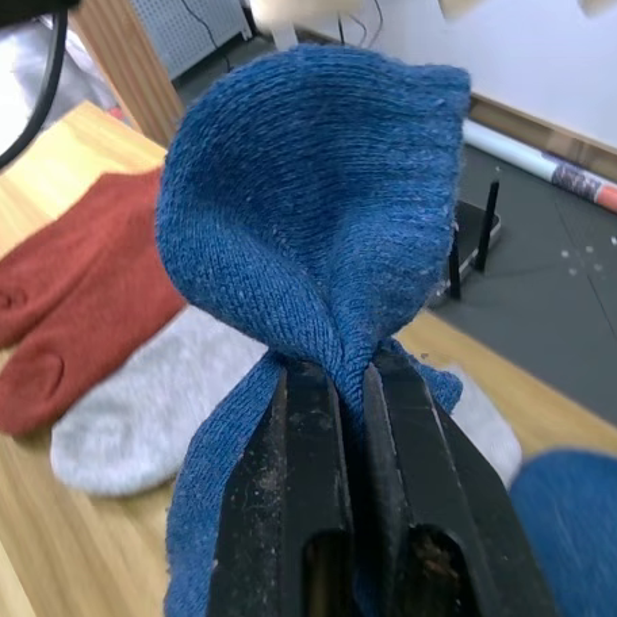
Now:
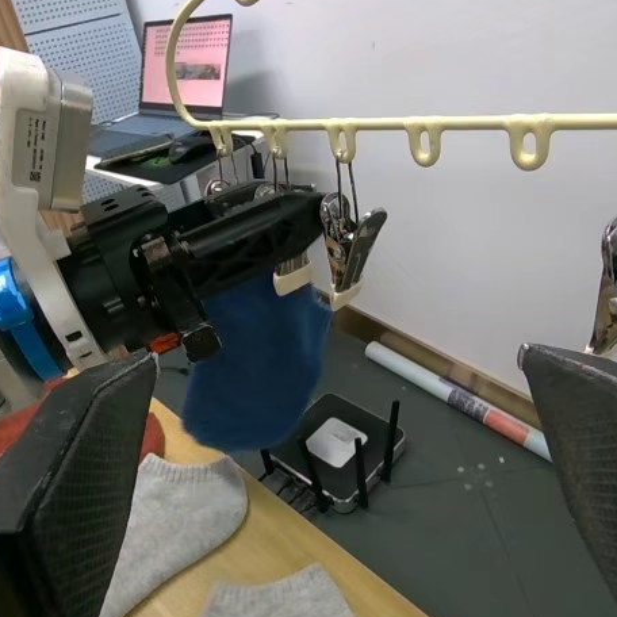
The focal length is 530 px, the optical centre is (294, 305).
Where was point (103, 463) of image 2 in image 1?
on the gripper
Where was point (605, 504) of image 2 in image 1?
on the gripper
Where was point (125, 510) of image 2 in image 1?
on the gripper
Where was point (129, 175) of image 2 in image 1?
out of view
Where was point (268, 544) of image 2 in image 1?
hidden
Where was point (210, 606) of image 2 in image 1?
hidden
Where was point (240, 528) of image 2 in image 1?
hidden
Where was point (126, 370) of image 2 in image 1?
on the gripper
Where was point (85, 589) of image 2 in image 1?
on the gripper
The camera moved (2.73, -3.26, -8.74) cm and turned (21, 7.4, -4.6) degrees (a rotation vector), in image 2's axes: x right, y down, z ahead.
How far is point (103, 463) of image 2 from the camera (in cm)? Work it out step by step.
Match in image 1: it moves with the camera, so can't triangulate
Depth by eye ~ 7.6 cm
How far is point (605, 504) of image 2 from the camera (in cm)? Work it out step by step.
Match in image 1: it moves with the camera, so can't triangulate
Depth by eye ~ 7.8 cm
